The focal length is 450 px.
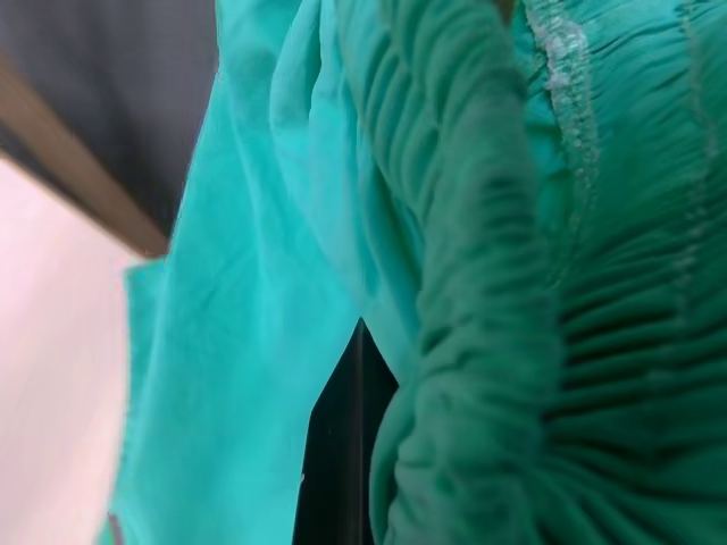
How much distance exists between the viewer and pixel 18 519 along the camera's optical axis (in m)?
0.229

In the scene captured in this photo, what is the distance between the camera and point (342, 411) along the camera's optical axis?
64 mm

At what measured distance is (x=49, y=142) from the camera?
501mm

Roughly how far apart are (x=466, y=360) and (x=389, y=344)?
0.043ft

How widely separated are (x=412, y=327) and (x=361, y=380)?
0.043 feet

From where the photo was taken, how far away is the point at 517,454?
0.201ft

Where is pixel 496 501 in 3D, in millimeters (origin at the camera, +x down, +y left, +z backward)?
(29, -18, -57)

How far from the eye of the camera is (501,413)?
0.200ft

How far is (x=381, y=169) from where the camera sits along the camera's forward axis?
70mm

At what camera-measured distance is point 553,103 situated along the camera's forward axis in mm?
102

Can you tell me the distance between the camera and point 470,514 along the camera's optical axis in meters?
0.054

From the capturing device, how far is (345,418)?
6.3cm

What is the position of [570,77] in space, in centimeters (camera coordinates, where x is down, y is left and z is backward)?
(-4.5, -4.9, -10.1)

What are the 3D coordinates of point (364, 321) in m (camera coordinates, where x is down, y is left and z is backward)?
(0.008, -0.001, -0.070)
